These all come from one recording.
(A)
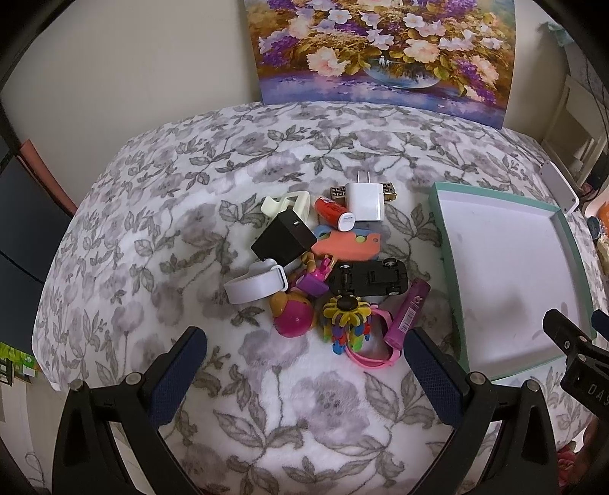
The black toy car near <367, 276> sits 21.2 centimetres from the camera.
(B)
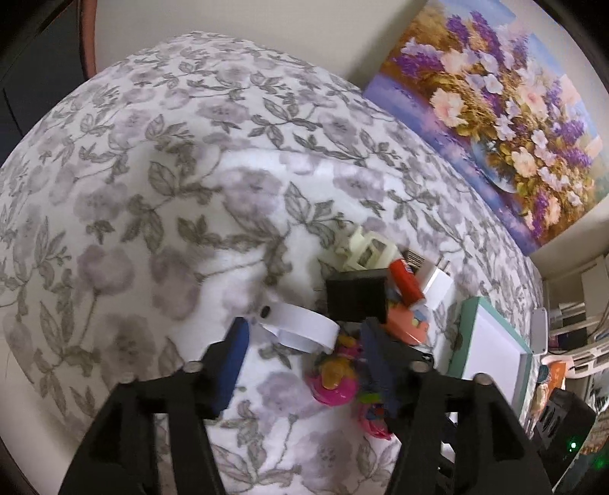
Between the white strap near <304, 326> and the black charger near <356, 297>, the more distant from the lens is the black charger.
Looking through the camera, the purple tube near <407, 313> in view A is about 18.8 centimetres away.
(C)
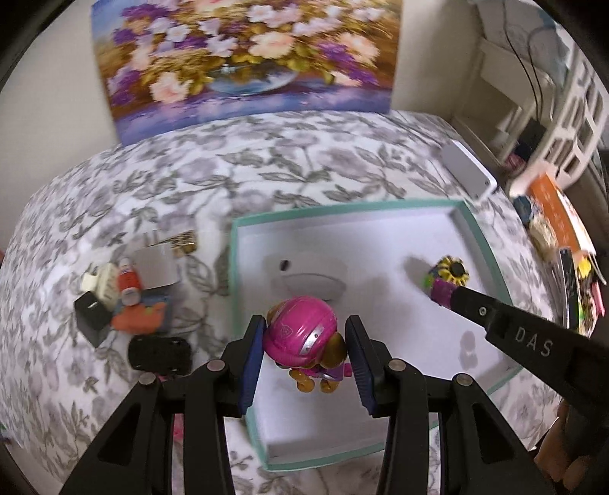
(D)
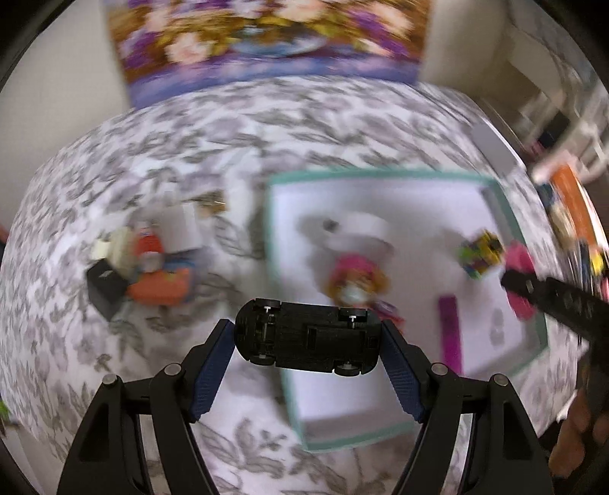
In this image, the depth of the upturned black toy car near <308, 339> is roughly 9.9 centimetres.
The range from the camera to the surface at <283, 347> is 9.8 centimetres.
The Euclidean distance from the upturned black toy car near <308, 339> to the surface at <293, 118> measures 29.5 centimetres.
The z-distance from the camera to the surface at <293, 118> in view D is 28.0 centimetres.
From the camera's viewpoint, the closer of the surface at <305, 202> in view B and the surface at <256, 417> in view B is the surface at <256, 417> in view B.
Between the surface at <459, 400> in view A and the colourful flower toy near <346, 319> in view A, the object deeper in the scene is the colourful flower toy near <346, 319> in view A.
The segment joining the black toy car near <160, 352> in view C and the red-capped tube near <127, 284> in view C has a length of 7.8 centimetres.
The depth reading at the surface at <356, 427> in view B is 18.2 centimetres.
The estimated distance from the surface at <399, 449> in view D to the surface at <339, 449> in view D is 5.8 centimetres.
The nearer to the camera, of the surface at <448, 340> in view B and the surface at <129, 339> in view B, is the surface at <129, 339> in view B.
